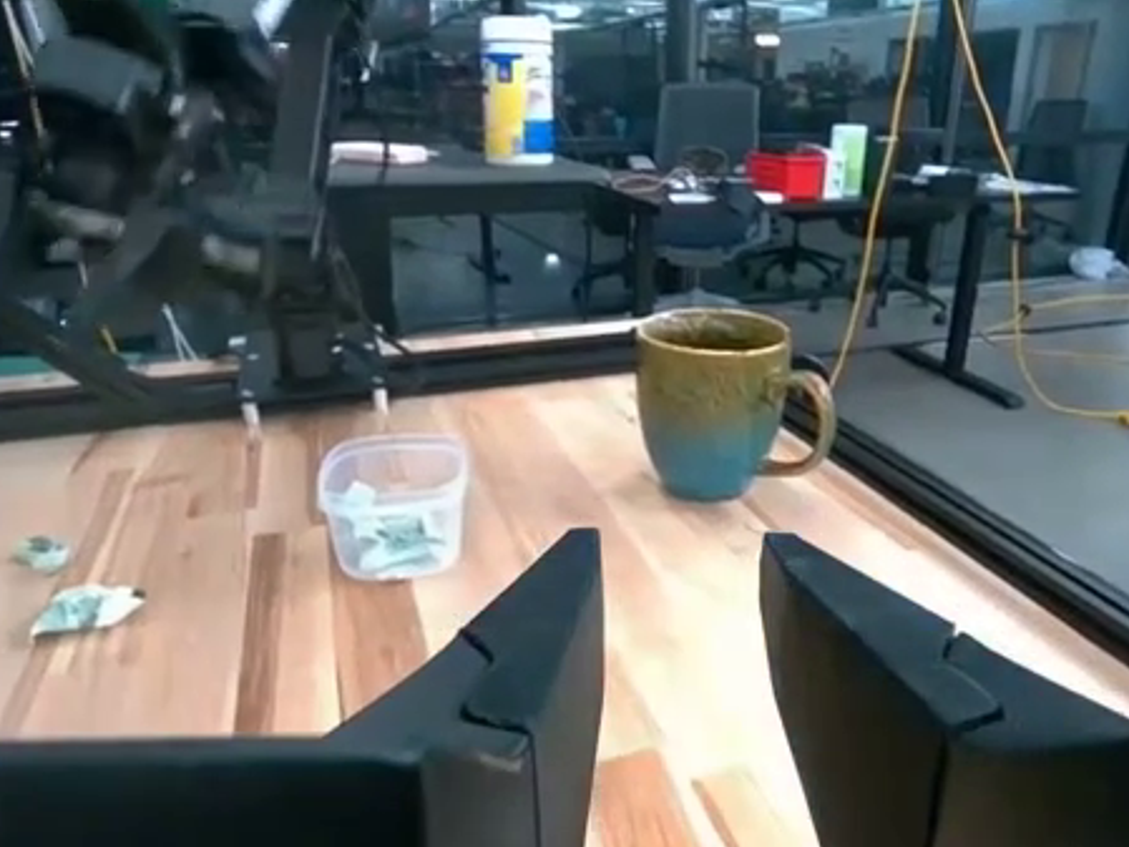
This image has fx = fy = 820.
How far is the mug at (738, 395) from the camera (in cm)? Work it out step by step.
Actual span ~ 11.5 cm
Edge pixels: (642, 420), (817, 376)
Span in pixels = sqrt((817 - 642)**2 + (420 - 376)**2) = 180 px
Depth = focal length * actual span / span in pixels = 820 * 11.5 / 180 = 52.4 cm
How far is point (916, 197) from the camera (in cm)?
282.1
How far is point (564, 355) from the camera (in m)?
0.810
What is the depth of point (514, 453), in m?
0.623
